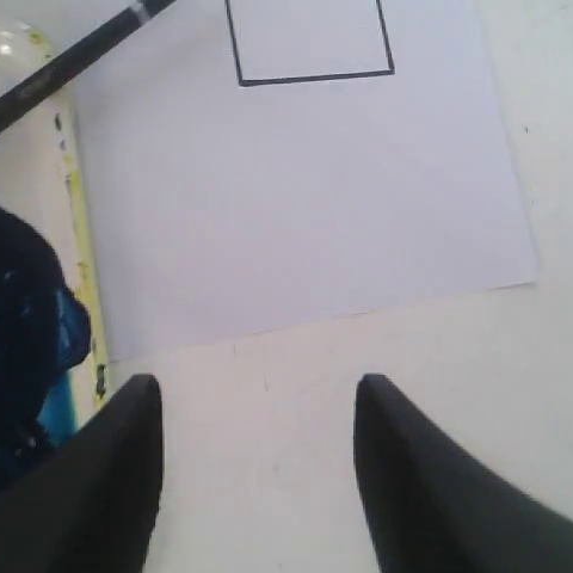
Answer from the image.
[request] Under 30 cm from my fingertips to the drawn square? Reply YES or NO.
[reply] YES.
